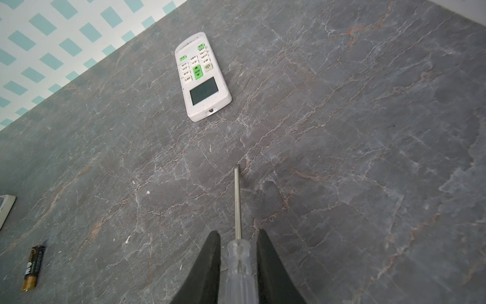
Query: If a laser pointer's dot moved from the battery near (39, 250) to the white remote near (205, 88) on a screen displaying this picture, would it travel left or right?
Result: right
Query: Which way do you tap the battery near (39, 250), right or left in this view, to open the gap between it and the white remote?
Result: left
